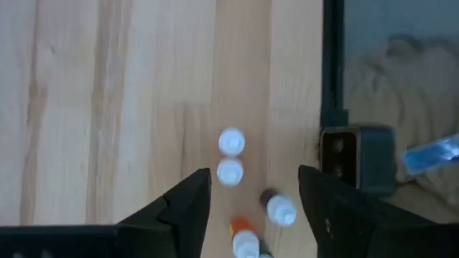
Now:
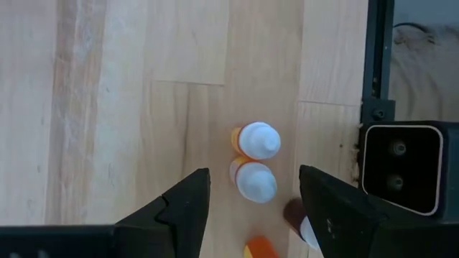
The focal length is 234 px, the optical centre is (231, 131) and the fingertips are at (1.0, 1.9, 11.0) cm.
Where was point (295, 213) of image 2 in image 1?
[266, 198]
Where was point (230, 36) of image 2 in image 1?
[214, 66]
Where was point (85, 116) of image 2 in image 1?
[113, 129]
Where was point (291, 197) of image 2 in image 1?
[266, 187]
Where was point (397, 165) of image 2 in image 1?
[338, 159]
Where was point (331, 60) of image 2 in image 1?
[294, 81]
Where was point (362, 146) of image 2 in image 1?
[320, 145]
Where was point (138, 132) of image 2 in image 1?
[149, 140]
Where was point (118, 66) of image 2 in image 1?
[135, 93]
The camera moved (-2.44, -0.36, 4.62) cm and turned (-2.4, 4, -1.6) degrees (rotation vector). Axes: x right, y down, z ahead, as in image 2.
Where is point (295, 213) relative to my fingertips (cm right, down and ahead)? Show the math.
Same point in image 1: (266, 198)
Lens distortion: small
Without the rotation = (266, 198) rotated by (2.4, -4, 1.6) degrees = (247, 188)
Shift in x = 247 - 295 = -48 px
Pixels from centre = 247 - 231 = 16 px
Depth = (focal length · move right - pixels from centre · move ahead) / shift = (234 · (-2.44) - 16 · 4.62) / (-48) = (-570.96 - 73.92) / (-48) = -644.88 / (-48) = 13.4 cm
Right of the camera = (x - centre x) · depth / focal length = (295 - 231) · 13.4 / 234 = 3.7 cm
Down from the camera = (y - centre y) · depth / focal length = (213 - 131) · 13.4 / 234 = 4.7 cm
Offset = (right, down, depth) - fingertips = (3.7, 4.7, 13.4) - (1.0, 1.9, 11.0) = (2.7, 2.8, 2.4) cm
Between the fingers? no
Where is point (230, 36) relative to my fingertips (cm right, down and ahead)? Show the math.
Same point in image 1: (214, 66)
Lens distortion: small
Without the rotation = (214, 66) rotated by (2.4, -4, 1.6) degrees = (199, 54)
Shift in x = 199 - 230 = -31 px
Pixels from centre = 199 - 231 = -32 px
Depth = (focal length · move right - pixels from centre · move ahead) / shift = (234 · (-2.44) - (-32) · 4.62) / (-31) = (-570.96 - (-147.84)) / (-31) = -423.12 / (-31) = 13.6 cm
Right of the camera = (x - centre x) · depth / focal length = (230 - 231) · 13.6 / 234 = -0.1 cm
Down from the camera = (y - centre y) · depth / focal length = (36 - 131) · 13.6 / 234 = -5.5 cm
Offset = (right, down, depth) - fingertips = (-0.1, -5.5, 13.6) - (1.0, 1.9, 11.0) = (-1.1, -7.4, 2.6) cm
Between the fingers? no
